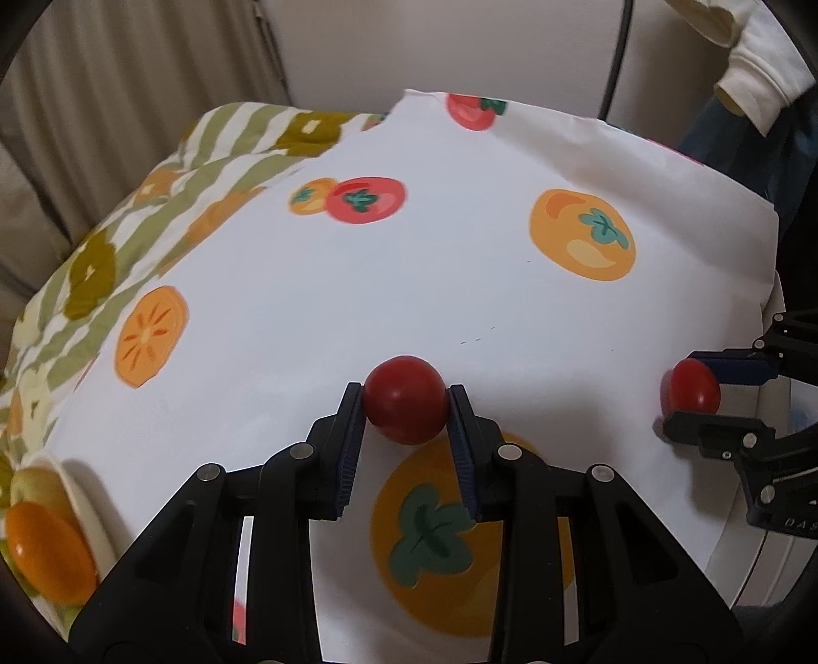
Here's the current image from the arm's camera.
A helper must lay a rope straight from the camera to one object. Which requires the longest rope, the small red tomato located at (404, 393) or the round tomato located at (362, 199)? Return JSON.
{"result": "the round tomato"}
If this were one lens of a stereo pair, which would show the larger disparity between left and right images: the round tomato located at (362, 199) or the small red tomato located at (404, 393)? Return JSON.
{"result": "the small red tomato"}
